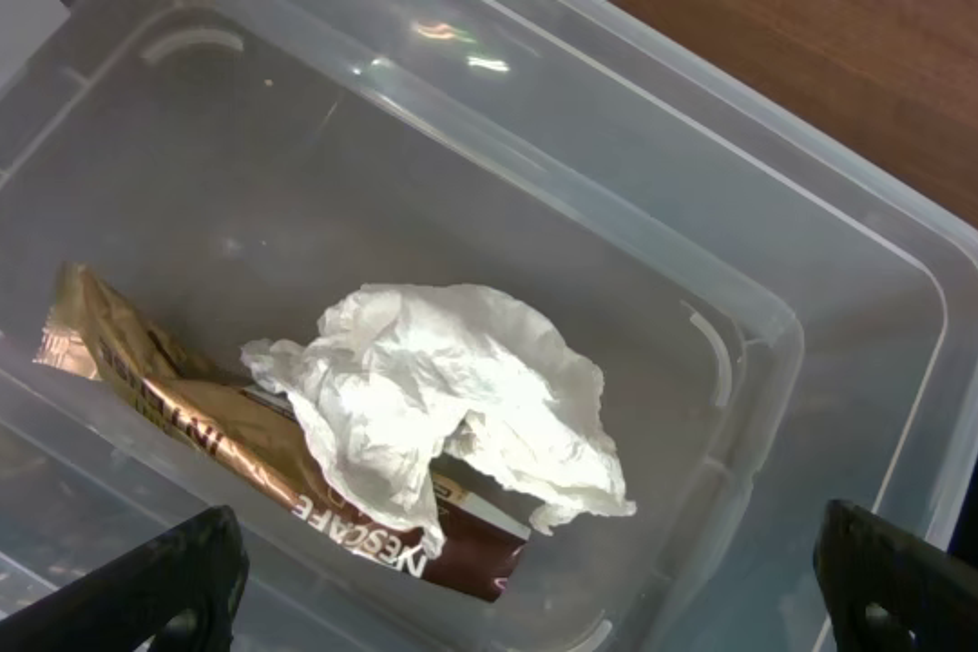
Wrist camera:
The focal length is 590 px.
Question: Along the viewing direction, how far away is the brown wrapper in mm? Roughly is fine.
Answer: 187

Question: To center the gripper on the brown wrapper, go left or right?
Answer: left

